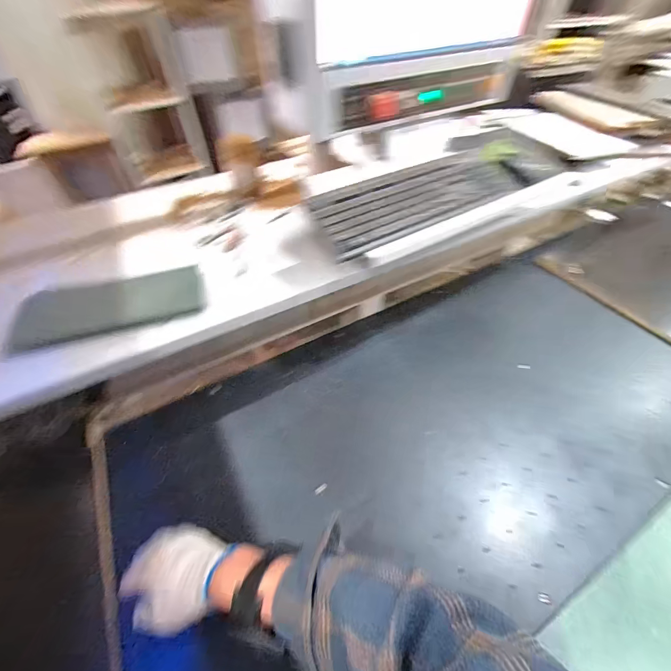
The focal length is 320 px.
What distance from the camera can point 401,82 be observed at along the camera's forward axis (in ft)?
2.04

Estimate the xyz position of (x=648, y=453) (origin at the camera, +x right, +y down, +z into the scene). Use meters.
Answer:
(0.557, 0.210, 0.577)

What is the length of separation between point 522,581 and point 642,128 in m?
1.40

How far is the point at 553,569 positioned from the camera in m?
0.47

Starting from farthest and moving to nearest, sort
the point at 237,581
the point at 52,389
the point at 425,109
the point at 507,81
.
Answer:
the point at 507,81 → the point at 425,109 → the point at 52,389 → the point at 237,581

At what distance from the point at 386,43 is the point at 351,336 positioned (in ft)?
2.03

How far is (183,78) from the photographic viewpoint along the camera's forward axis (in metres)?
1.28

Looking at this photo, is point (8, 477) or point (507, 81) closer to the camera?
point (8, 477)

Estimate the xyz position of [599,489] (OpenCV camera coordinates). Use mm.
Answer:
(443, 259, 544)

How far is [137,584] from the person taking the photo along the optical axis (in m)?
0.40

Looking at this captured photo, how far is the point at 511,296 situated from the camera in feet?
2.52

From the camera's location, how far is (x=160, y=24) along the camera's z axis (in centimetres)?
112.0

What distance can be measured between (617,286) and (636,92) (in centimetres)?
159.2

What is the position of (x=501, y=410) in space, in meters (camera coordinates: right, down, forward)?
(0.329, 0.149, 0.640)

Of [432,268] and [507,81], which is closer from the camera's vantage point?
[507,81]

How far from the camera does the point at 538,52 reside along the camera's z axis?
1278mm

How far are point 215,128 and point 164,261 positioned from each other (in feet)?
3.55

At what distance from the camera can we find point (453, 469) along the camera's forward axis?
22.87 inches

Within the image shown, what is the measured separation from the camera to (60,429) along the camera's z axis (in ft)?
1.99

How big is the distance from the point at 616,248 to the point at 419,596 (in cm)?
110.1

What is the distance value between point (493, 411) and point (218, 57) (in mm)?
1587

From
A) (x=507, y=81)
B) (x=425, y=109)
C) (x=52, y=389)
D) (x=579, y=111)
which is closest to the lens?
(x=52, y=389)

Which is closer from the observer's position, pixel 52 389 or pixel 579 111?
pixel 52 389
